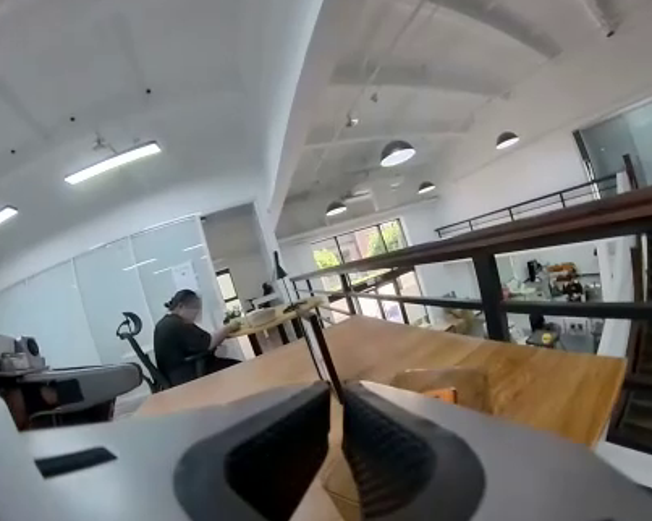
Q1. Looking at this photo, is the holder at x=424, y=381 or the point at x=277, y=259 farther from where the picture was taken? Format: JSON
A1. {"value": "point at x=277, y=259"}

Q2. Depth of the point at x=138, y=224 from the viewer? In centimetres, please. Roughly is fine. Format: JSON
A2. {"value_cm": 329}

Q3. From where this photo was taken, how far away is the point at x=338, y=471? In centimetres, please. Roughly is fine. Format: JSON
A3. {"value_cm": 29}

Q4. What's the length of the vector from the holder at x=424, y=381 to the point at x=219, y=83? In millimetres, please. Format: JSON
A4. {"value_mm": 3847}

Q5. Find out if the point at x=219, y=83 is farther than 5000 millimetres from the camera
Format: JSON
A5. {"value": false}

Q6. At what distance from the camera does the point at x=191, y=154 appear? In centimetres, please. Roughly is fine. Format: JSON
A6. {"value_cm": 374}

